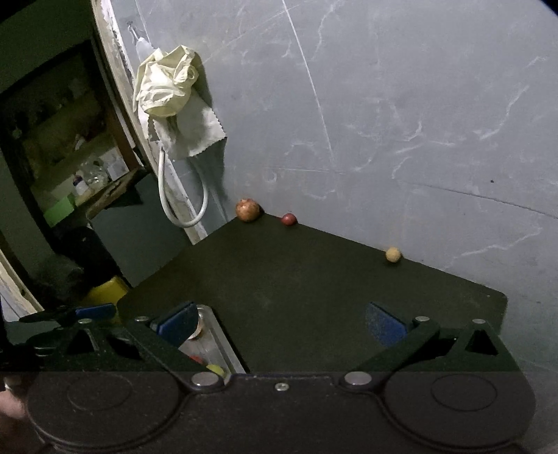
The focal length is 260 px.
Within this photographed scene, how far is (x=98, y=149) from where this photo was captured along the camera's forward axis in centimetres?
159.6

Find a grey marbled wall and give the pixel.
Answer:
[401,115]

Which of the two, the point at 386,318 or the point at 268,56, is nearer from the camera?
the point at 386,318

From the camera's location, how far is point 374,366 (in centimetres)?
6.0

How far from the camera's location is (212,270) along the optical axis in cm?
57.2

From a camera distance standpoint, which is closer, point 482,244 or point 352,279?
point 482,244

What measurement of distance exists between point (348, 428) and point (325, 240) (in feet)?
1.666

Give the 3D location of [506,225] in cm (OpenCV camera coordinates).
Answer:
(29.3, -1.9, 24.7)

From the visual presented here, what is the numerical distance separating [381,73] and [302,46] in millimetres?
138

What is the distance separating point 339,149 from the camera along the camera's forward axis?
0.408 meters

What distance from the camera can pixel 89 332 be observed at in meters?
0.065

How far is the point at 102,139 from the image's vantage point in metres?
1.587

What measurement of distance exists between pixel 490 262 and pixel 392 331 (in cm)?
32.5

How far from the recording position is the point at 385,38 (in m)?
0.231

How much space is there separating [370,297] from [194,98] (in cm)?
63.6

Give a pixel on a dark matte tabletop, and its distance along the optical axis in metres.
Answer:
(296, 279), 0.472 metres

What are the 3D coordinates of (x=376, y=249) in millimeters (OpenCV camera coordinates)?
(176, 18, 468)

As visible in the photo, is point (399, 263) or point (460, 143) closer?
point (460, 143)

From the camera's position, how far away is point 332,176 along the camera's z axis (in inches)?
18.02
